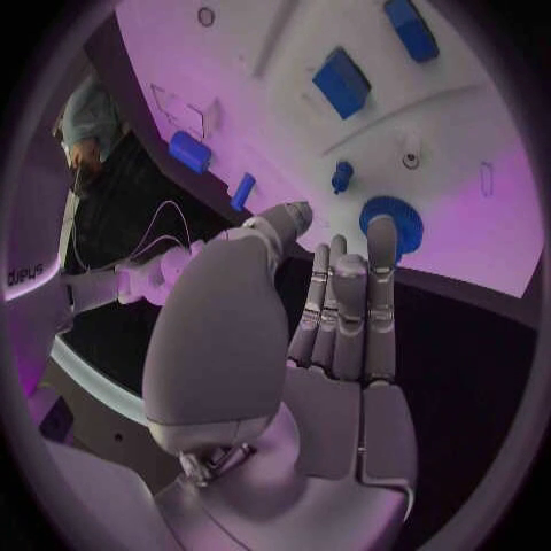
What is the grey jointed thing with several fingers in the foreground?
A robot hand

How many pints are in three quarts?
Six pints

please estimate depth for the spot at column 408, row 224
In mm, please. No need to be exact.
95 millimetres.

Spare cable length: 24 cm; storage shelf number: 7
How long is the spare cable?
The spare cable is 24 cm long.

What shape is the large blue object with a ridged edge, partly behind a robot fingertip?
It is round, like a disc.

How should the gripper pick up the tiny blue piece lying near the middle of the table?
Pinch it gently with the fingertips

